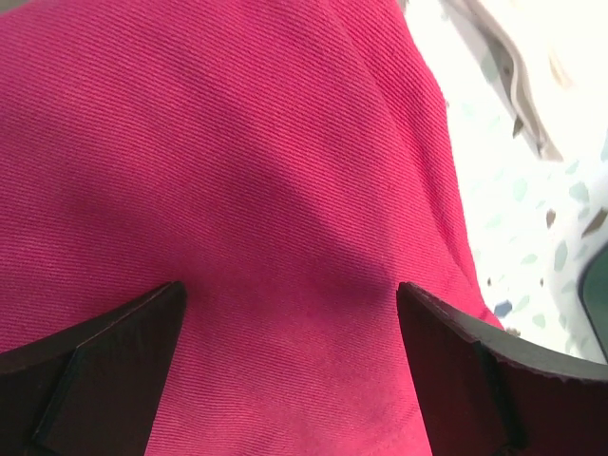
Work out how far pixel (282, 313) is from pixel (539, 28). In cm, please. Approx. 18.1 centimetres
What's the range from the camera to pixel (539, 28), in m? Approx. 0.174 metres
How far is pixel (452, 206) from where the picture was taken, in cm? Approx. 18.0 centimetres
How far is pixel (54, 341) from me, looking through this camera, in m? Approx. 0.087 metres
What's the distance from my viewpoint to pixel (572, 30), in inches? Approx. 7.1 inches
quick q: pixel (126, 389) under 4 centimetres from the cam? No
